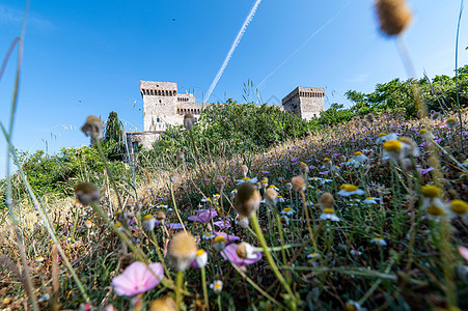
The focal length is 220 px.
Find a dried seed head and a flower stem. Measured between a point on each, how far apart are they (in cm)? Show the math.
Dried seed head: pixel (182, 251), depth ~ 13.2 cm
Flower stem: pixel (270, 256), depth ~ 14.0 cm
Difference across the image ~ 5.4 cm
Depth difference = 14.0 - 13.2 = 0.8 cm
Distance = sqrt(difference across the image**2 + depth difference**2) = sqrt(5.4**2 + 0.8**2) = 5.5 cm
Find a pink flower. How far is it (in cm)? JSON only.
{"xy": [138, 279], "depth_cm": 15.9}
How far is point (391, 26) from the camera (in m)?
0.167
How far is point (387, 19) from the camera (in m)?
0.168
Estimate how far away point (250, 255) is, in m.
0.170
